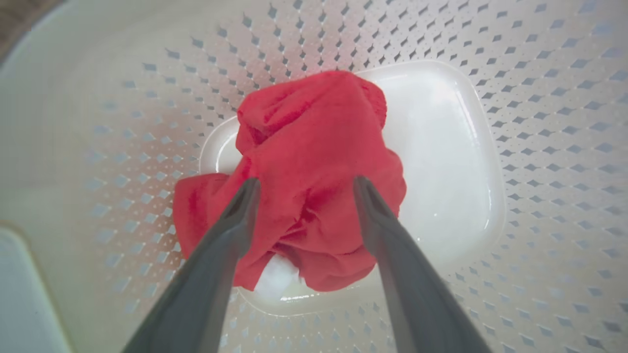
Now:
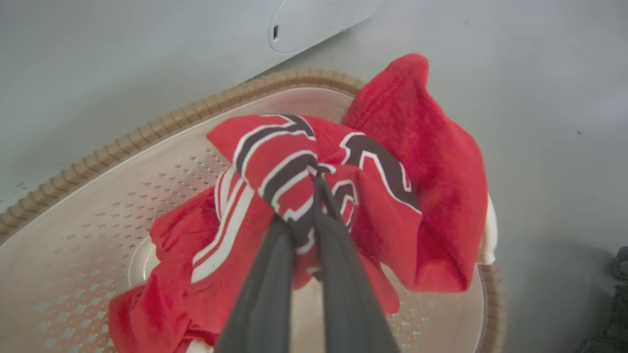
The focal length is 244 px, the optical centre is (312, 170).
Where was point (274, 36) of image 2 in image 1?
out of view
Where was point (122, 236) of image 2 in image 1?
[204, 104]
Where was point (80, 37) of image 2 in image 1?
out of view
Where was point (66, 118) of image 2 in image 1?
out of view
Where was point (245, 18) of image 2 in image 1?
out of view
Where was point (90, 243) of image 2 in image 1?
[168, 96]
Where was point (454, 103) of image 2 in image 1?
out of view
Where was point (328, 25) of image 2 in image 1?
out of view
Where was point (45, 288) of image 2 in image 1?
[104, 134]
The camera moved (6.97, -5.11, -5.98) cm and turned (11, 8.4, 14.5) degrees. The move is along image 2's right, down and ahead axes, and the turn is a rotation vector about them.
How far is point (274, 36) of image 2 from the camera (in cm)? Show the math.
Same point in image 1: out of view, so can't triangulate
Depth ≈ 23.5 cm
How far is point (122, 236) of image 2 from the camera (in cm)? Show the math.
Same point in image 1: (204, 104)
Lens distortion: small
Without the rotation = (204, 104) rotated by (-11, -8.4, -14.5) degrees = (153, 184)
Shift in y = 184 - 236 = -52 px
Pixels from centre = 184 - 170 = 14 px
Depth = (focal length · move down - pixels from centre · move ahead) / shift = (244 · (-5.11) - 14 · (-5.98)) / (-52) = (-1246.84 - (-83.72)) / (-52) = -1163.12 / (-52) = 22.4 cm
